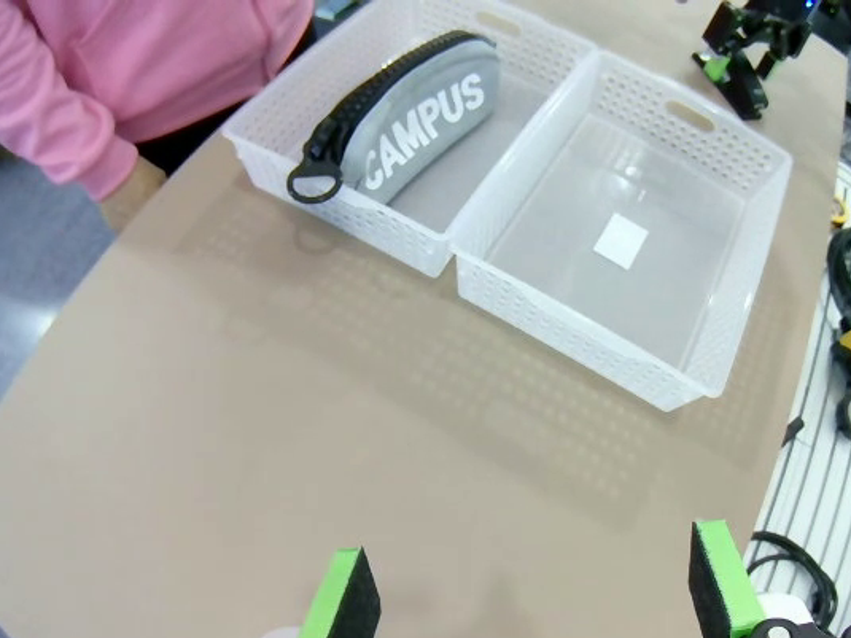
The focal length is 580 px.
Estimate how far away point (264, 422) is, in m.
0.405
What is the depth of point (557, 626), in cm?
37.8
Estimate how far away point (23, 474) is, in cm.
36.5
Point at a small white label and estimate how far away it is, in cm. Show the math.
Pixel: (621, 241)
Opposite edges: (604, 231), (638, 251)
Apparent size = √((638 - 604)² + (251 - 231)²) = 39 px
Physical size ≈ 3.5 cm
Depth = focal length × physical size / apparent size = 580 × 3.5 / 39 = 52.1 cm
